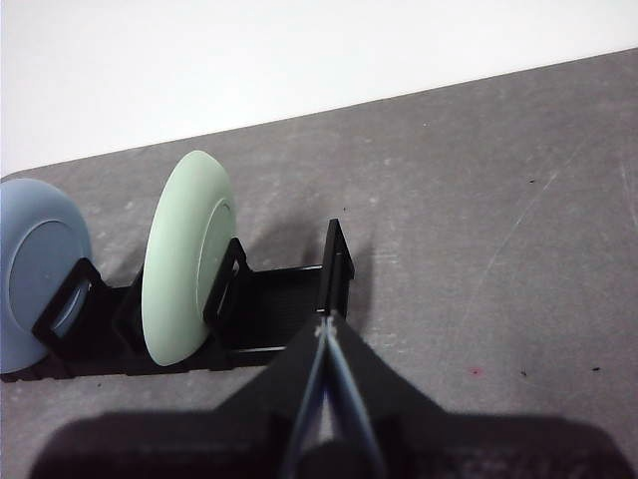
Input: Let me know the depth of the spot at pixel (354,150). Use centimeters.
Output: Approximately 68.1 centimeters.
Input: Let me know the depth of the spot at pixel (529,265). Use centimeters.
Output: Approximately 44.2 centimeters.
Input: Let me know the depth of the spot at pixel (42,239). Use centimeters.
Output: Approximately 44.9 centimeters.
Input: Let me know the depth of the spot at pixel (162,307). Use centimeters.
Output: Approximately 33.9 centimeters.
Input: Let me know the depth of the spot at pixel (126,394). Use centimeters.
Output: Approximately 45.3 centimeters.
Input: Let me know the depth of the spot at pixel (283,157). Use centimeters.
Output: Approximately 72.0 centimeters.
